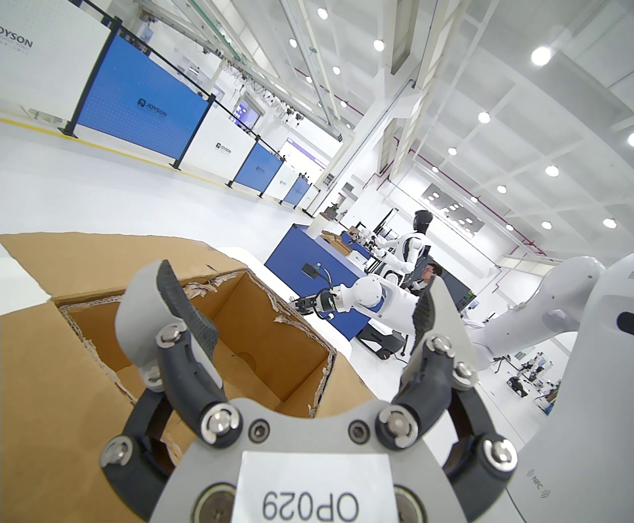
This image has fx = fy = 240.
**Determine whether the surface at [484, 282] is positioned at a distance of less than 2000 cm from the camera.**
yes

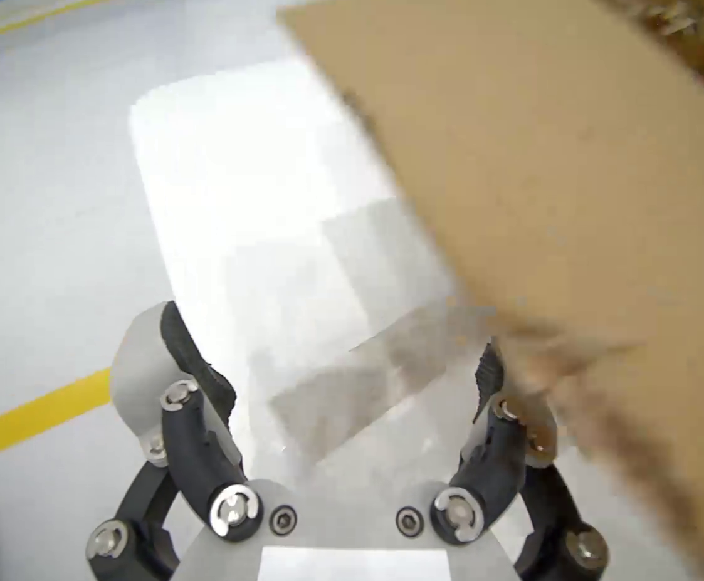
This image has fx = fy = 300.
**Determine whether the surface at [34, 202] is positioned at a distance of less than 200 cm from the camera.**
yes

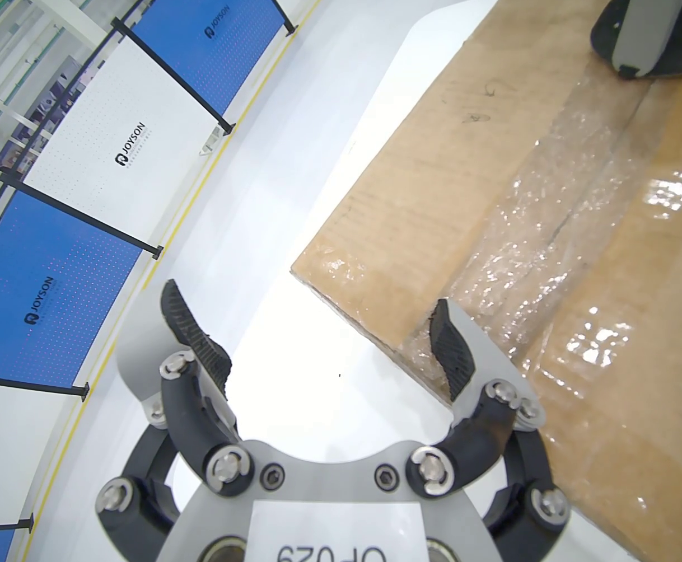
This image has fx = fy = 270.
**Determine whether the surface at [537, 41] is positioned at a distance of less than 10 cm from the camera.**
no

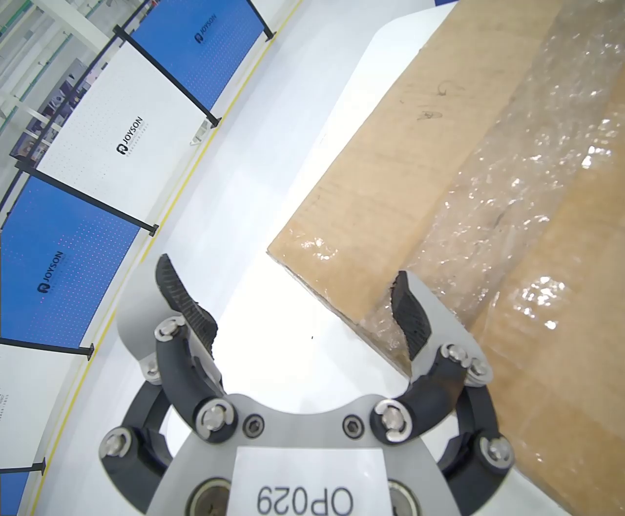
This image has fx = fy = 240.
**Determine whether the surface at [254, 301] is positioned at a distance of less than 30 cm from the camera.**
no

